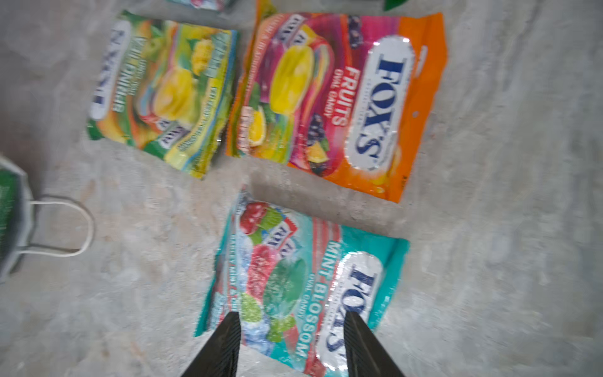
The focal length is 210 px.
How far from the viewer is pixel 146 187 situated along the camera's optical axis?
0.784 ft

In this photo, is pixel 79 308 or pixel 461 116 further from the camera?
pixel 79 308

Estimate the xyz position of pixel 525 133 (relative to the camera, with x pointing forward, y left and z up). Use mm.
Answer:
(168, -187, 51)

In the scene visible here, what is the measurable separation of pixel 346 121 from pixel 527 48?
15.2 cm

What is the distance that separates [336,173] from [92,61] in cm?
32.0

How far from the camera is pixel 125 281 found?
0.795 feet

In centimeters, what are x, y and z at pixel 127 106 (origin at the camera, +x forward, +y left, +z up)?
(20.7, 16.0, 8.8)

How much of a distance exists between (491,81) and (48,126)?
48.1 cm

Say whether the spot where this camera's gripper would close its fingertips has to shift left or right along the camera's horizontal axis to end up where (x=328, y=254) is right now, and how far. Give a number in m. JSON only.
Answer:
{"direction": "right", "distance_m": 0.034}

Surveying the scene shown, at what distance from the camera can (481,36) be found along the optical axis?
177mm

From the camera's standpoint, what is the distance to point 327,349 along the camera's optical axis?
18.7 centimetres

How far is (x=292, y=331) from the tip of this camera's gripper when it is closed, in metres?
0.11

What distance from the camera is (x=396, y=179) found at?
168 millimetres

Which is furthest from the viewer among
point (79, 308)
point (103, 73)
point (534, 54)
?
point (79, 308)

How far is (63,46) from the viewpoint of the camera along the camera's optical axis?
0.27 metres

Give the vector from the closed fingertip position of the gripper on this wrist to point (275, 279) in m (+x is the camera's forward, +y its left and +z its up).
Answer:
(0.089, 0.012, -0.012)

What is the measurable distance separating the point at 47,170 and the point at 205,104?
0.775 ft

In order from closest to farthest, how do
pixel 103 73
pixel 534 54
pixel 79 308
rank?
pixel 534 54 → pixel 103 73 → pixel 79 308

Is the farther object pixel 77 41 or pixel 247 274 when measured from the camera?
pixel 77 41

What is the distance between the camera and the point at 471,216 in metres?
0.17

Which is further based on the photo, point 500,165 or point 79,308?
point 79,308

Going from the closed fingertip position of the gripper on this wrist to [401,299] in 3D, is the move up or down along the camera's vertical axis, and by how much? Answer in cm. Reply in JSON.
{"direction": "down", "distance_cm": 2.9}

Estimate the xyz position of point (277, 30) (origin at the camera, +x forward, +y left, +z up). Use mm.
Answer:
(181, 12, 138)

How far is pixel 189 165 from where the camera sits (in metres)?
0.21

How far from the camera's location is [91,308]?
0.25m

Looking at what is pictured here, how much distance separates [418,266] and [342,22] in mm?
202

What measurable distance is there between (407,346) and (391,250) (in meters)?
0.08
